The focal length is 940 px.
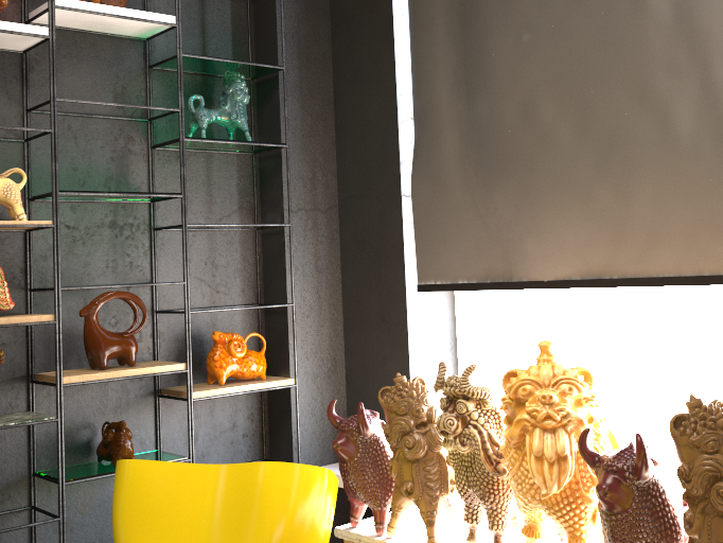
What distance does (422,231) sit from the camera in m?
3.83

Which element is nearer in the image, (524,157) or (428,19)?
(524,157)

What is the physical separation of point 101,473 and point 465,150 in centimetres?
179

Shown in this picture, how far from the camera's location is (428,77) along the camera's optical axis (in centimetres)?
377

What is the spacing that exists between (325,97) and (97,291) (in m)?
1.32

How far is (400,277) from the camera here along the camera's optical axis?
13.0ft

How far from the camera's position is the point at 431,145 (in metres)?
3.77

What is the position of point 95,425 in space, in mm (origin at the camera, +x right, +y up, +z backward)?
(-1016, -588, -3732)

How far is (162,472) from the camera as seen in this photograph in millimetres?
2741

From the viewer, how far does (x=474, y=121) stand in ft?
11.7

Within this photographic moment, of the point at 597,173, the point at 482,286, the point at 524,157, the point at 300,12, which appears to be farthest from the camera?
the point at 300,12

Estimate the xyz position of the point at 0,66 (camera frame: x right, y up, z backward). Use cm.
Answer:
(-134, 76, -353)

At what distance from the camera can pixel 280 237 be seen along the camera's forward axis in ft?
13.5

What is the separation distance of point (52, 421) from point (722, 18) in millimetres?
2582

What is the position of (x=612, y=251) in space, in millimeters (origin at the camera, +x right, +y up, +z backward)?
(843, 65, -3110)

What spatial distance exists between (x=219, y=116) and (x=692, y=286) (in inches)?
79.1

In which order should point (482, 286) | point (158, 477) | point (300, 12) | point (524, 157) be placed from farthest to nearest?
point (300, 12) > point (482, 286) > point (524, 157) > point (158, 477)

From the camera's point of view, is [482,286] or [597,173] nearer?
[597,173]

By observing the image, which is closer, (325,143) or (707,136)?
(707,136)

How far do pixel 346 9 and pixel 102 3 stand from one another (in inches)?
43.1

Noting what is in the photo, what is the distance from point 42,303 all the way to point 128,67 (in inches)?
39.6

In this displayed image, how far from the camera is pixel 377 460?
10.3 ft

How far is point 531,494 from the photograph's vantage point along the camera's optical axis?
2.55 meters
